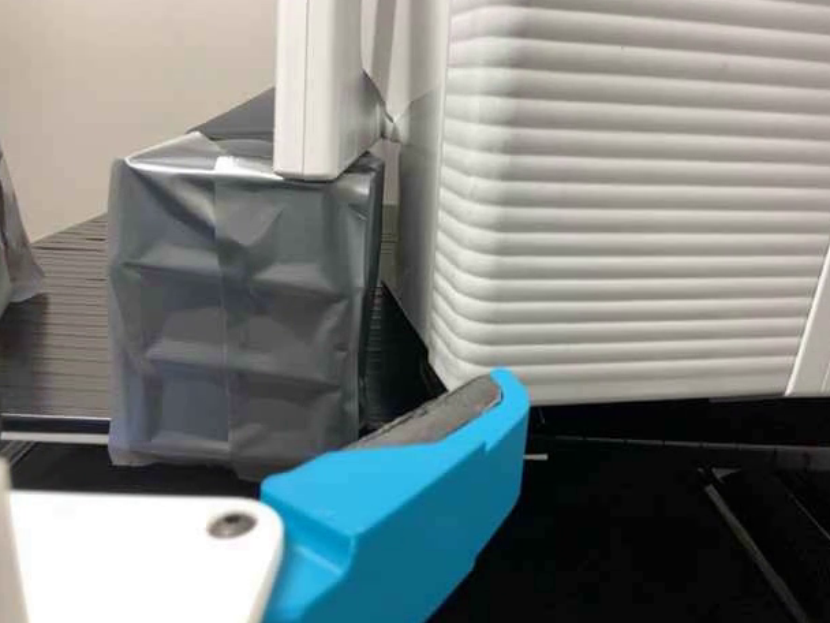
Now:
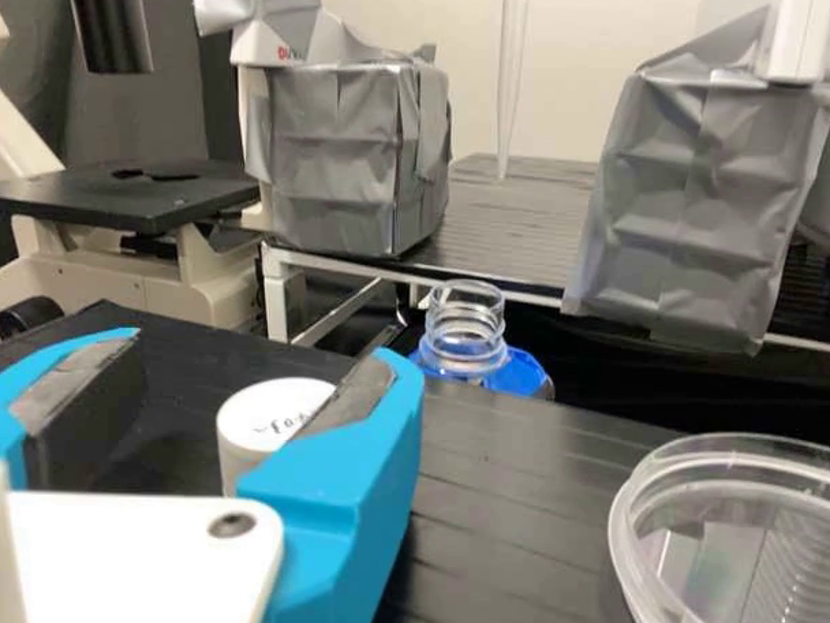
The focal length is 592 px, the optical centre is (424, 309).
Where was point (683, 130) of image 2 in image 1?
[197, 233]
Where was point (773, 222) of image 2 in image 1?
[331, 339]
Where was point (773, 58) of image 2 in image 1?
[276, 152]
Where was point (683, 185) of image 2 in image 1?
[217, 300]
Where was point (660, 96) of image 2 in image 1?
[155, 189]
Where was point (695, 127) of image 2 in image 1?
[209, 230]
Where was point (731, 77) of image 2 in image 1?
[241, 166]
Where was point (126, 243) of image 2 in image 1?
out of view
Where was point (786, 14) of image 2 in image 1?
[281, 90]
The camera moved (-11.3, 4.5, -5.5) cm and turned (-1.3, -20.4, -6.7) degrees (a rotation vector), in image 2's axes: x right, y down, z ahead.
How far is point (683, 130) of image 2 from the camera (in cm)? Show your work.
Same point in image 1: (197, 233)
Lens distortion: small
Without the rotation = (197, 233) rotated by (1.3, 20.4, 6.7) degrees = (428, 212)
Disparity in x = 428 - 683 = -255 px
Pixels from centre = 428 - 424 = 4 px
Depth = (focal length * move right - pixels from centre * move ahead) / disparity = (592 * (-11.3) - 4 * (-5.5)) / (-255) = (-6689.6 - (-22)) / (-255) = -6667.6 / (-255) = 26.1 cm
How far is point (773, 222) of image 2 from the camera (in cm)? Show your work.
Same point in image 1: (331, 339)
Lens distortion: small
Without the rotation = (331, 339) rotated by (1.3, 20.4, 6.7) degrees = (542, 327)
Disparity in x = 542 - 773 = -231 px
Pixels from centre = 542 - 424 = 118 px
Depth = (focal length * move right - pixels from centre * move ahead) / disparity = (592 * (-11.3) - 118 * (-5.5)) / (-231) = (-6689.6 - (-649)) / (-231) = -6040.6 / (-231) = 26.1 cm
